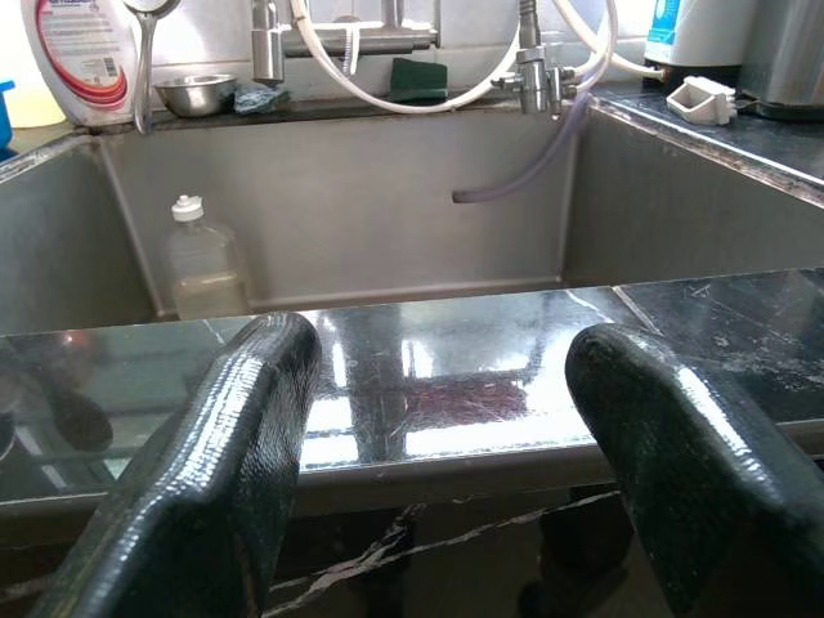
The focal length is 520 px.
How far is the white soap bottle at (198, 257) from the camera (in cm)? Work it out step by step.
Physical size ≈ 6.7 cm
Endpoints: (169, 262), (236, 251)
Size in pixels = sqrt((236 - 169)^2 + (262 - 251)^2) = 68 px
Depth = focal length * physical size / size in pixels = 520 * 6.7 / 68 = 51.2 cm
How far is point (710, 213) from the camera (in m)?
0.365
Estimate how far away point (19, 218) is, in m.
0.413
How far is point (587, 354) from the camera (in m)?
0.096
